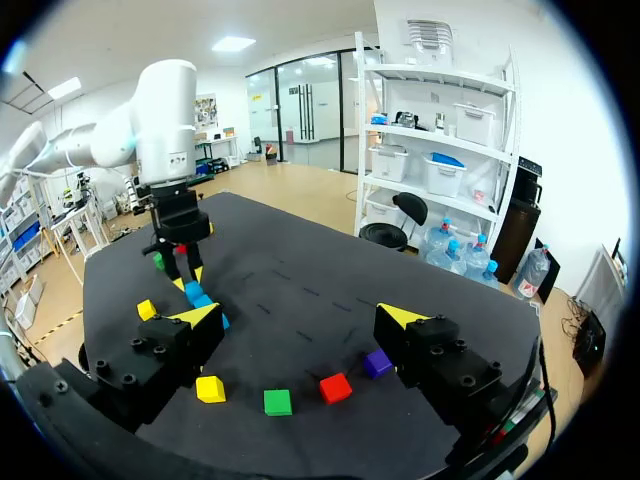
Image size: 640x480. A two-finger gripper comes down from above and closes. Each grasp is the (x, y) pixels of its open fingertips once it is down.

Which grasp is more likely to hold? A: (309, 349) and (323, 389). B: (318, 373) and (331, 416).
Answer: B

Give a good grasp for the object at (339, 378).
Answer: [[314, 399], [352, 383]]

